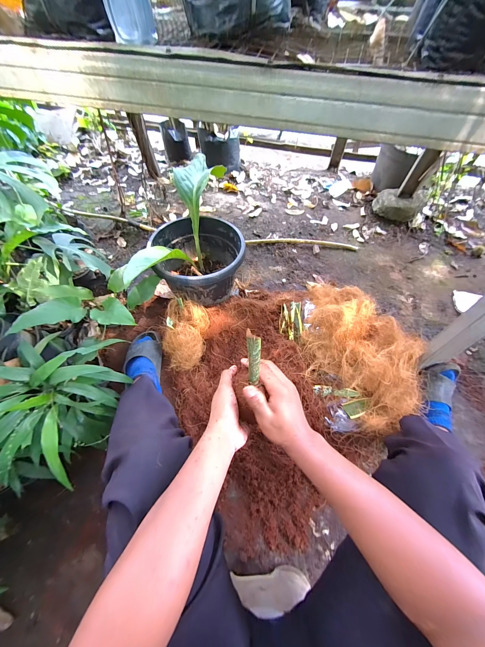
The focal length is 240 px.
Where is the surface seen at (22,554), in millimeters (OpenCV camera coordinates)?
(-542, 569, 596)

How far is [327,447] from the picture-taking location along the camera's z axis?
35.6 centimetres

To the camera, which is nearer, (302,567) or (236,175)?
(302,567)

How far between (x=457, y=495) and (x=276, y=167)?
1.843 m

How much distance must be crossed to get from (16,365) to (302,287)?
39.08 inches

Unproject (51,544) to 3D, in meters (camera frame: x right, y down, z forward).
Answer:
(-0.482, 0.556, 0.608)

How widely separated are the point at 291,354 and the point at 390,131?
1.876ft

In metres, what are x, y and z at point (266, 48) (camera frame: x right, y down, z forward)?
(0.043, -0.488, 0.429)

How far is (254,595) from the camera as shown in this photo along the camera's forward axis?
47.5 cm

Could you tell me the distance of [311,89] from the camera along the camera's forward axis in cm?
37.1

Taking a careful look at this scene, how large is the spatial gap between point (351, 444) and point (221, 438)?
0.539m

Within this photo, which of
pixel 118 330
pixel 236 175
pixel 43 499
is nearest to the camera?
pixel 43 499

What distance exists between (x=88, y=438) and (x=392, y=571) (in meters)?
0.607

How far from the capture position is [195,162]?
99.0cm

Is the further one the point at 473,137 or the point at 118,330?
the point at 118,330

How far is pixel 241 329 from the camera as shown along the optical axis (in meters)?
0.854

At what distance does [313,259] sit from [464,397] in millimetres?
771

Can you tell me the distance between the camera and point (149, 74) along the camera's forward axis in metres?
0.404

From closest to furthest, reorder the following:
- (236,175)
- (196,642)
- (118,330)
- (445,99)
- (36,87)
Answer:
(196,642), (445,99), (36,87), (118,330), (236,175)

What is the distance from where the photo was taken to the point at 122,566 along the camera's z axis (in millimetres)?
260

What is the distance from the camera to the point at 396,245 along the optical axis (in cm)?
123.4

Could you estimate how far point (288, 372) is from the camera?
0.748m

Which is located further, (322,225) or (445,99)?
(322,225)
